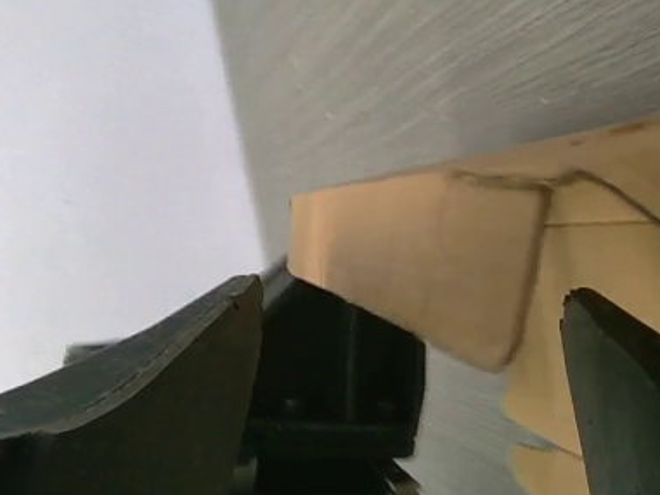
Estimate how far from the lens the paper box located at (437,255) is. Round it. 0.13 meters, roughly.
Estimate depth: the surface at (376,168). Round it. 0.36 meters, roughly.
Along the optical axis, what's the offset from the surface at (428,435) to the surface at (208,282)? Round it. The gap is 0.37 meters.
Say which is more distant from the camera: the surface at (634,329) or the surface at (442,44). The surface at (442,44) is further away.
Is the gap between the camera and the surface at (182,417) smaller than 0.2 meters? Yes
